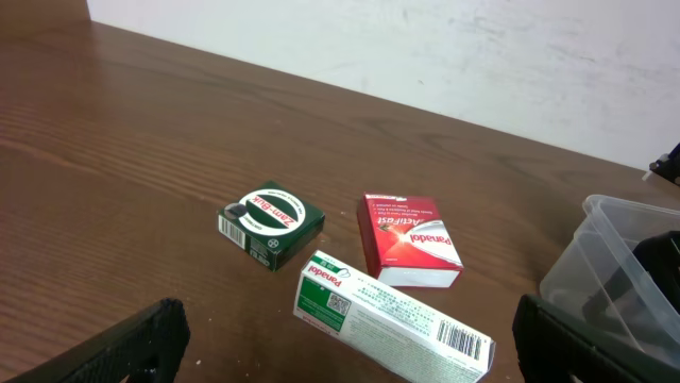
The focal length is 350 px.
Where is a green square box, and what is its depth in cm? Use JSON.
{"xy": [270, 222], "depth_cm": 27.9}
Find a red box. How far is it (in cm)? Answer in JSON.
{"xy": [409, 250], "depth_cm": 28.1}
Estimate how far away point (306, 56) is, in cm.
57.1
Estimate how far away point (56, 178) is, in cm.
30.8
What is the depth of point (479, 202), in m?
0.41
